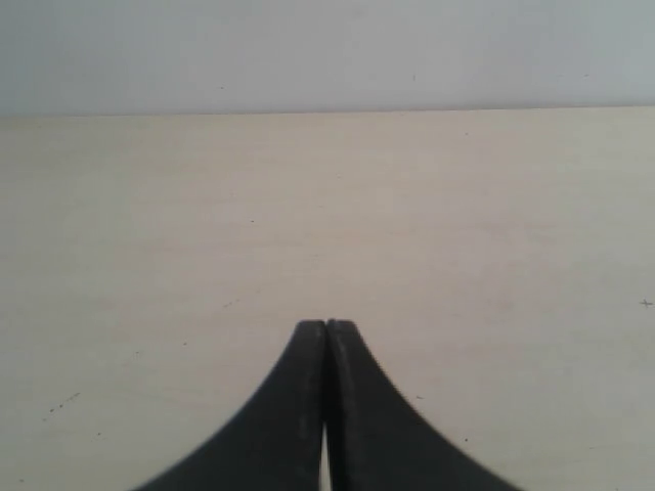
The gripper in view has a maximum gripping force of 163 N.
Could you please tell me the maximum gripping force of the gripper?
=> The gripper's maximum gripping force is 163 N.
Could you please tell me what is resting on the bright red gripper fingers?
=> The gripper fingers are black, not red.
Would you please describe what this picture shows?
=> The picture shows a pale, empty surface with a few small dark marks, a plain light grey area behind it, and dark gripper fingers at the bottom.
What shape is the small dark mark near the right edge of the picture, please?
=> It is shaped like a small cross or plus sign.
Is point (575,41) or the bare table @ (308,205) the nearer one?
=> The bare table @ (308,205).
